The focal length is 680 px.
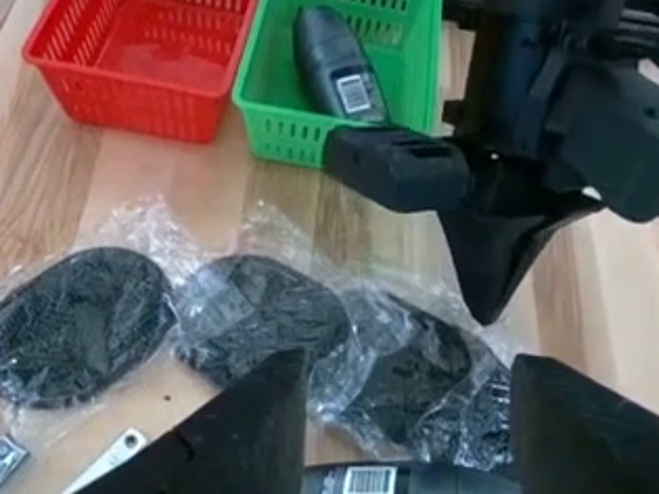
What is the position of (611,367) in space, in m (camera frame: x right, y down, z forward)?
(0.158, 0.067, 0.374)

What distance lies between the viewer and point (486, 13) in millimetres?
271

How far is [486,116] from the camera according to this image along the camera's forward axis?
0.274 meters

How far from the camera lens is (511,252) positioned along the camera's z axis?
12.09 inches

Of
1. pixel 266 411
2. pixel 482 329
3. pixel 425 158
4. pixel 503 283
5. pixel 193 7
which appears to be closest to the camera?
pixel 266 411

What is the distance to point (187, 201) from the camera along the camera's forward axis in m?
0.398

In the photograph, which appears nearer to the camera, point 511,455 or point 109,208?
point 511,455

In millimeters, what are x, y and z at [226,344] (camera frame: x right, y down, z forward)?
(-52, 50, 346)

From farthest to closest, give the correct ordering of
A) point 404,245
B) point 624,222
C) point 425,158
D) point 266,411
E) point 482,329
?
1. point 624,222
2. point 404,245
3. point 482,329
4. point 425,158
5. point 266,411

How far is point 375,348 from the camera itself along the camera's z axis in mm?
350

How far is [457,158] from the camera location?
254 mm

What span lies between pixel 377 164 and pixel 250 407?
6.84 inches

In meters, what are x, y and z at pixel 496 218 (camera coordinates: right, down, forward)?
(0.070, -0.012, 0.281)

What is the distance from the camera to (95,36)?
1.443 ft

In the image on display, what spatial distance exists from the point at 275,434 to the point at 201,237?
315 mm

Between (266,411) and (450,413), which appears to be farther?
(450,413)

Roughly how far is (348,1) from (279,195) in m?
0.156

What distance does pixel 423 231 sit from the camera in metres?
0.410

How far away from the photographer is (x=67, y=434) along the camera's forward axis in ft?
1.034

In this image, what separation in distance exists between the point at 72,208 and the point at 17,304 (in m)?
0.067

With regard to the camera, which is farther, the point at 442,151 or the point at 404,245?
the point at 404,245

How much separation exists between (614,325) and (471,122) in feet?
0.594

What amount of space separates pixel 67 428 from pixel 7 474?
31mm
